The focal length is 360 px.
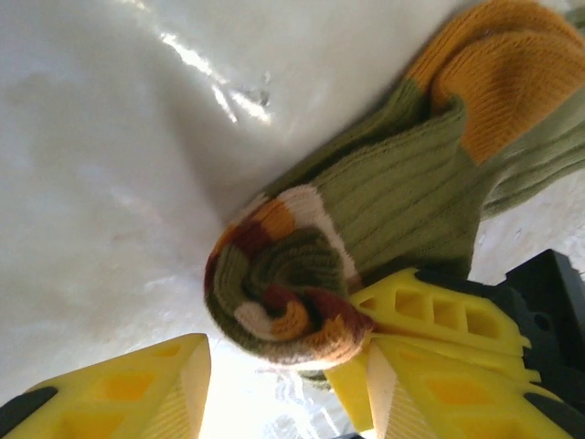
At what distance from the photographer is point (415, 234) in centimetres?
12.9

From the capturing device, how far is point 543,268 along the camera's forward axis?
0.141 metres

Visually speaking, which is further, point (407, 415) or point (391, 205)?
point (391, 205)

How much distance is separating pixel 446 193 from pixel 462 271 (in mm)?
41

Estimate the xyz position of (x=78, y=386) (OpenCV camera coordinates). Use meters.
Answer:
(-0.038, 0.030, 0.065)

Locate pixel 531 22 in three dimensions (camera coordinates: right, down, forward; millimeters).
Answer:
(71, -58, 103)

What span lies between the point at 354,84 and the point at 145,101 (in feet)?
0.171

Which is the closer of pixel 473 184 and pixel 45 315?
pixel 45 315

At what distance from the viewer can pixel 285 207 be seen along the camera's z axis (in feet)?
0.307

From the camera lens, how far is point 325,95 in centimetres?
9.0

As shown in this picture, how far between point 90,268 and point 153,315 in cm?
2.7

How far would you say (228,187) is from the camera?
9.1 centimetres

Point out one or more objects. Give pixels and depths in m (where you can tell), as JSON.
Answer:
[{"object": "tight roll", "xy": [284, 303]}, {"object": "olive-green sock", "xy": [402, 192], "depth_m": 0.115}]

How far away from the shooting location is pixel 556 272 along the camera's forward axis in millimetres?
136

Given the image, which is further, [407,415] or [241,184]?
[241,184]

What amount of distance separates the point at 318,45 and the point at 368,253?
2.74 inches

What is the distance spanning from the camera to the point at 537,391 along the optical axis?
0.213 ft

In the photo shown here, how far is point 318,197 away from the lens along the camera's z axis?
0.099 m
